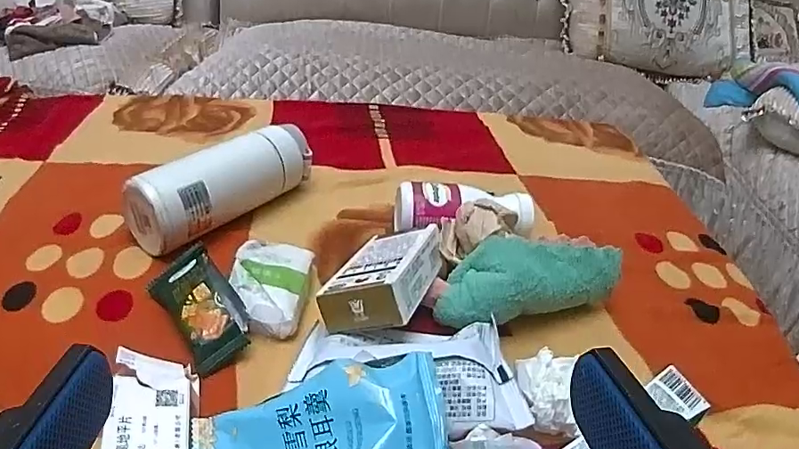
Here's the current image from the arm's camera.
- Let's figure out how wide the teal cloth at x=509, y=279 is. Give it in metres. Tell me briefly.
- I'd put it at 0.048 m.
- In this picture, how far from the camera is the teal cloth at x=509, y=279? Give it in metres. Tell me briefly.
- About 0.320 m from the camera.
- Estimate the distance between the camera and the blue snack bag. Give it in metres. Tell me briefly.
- The camera is 0.219 m from the blue snack bag.
